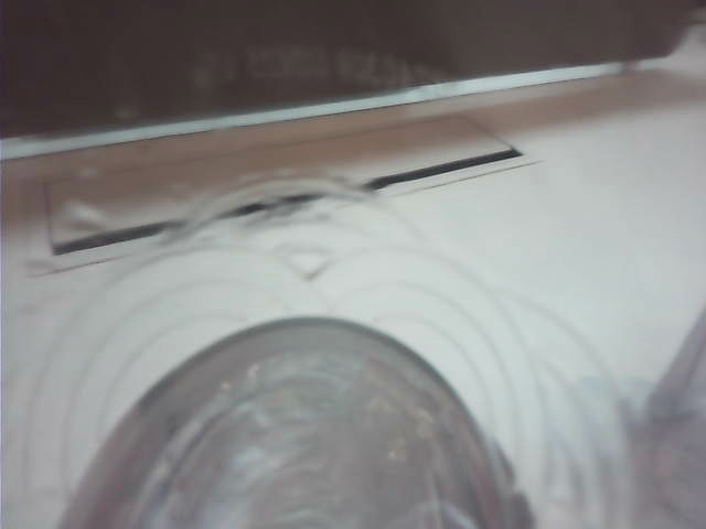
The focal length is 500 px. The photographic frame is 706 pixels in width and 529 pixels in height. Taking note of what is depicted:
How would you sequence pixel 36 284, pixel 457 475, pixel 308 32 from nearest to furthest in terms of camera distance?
pixel 457 475
pixel 36 284
pixel 308 32

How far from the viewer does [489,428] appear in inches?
9.03

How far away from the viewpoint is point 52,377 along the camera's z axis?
23.6cm

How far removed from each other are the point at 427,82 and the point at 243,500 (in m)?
0.451

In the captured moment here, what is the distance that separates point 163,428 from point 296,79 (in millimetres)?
338

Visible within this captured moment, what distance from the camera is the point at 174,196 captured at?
36.4 cm

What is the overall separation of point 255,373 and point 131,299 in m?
0.091

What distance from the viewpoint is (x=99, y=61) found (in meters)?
0.373

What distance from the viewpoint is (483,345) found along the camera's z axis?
27.0cm

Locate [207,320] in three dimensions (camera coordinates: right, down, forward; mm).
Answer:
(-83, 29, 271)

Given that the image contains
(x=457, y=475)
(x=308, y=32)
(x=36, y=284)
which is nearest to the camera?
(x=457, y=475)

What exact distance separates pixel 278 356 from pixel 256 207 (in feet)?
0.471

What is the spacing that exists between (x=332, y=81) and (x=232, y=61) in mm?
98

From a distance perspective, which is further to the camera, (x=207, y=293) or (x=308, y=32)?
(x=308, y=32)

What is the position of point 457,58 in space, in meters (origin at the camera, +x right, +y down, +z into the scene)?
(0.099, -0.216, 0.525)

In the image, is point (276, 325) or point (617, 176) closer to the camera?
point (276, 325)

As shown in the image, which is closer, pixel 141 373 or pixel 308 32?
pixel 141 373

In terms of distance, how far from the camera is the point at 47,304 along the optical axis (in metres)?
0.272

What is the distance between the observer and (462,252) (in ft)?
1.098

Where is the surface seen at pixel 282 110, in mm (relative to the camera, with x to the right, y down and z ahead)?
(-75, -146, 472)

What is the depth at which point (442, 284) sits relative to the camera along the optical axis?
1.008 ft

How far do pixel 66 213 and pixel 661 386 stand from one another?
0.373 metres

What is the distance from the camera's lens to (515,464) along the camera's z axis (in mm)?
216
